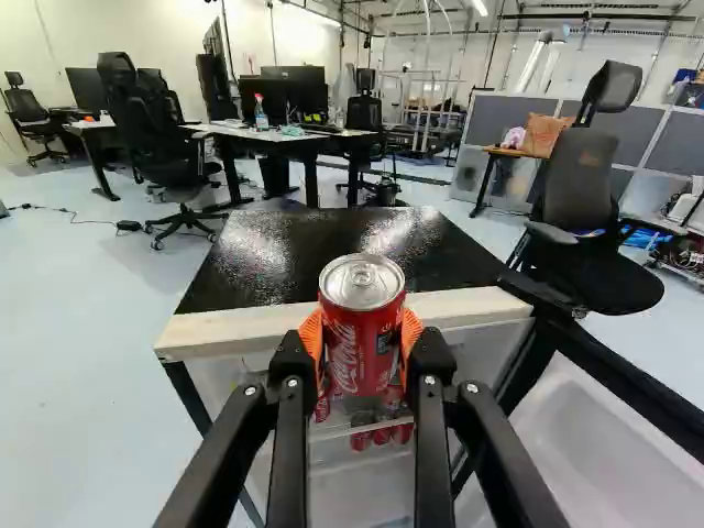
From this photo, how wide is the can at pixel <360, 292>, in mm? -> 49 mm.
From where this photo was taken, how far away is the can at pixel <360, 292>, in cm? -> 16.3 cm.
